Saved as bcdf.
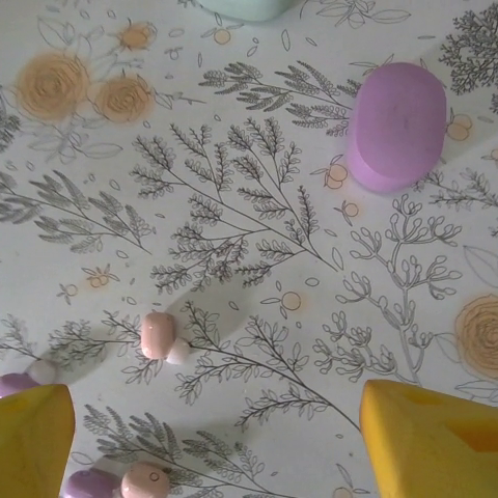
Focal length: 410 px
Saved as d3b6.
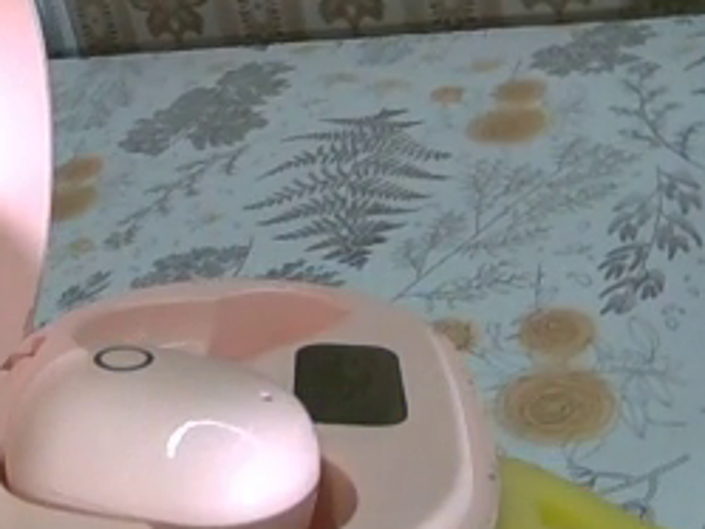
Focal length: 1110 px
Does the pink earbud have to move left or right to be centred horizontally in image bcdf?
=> right
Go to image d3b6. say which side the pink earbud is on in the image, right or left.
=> left
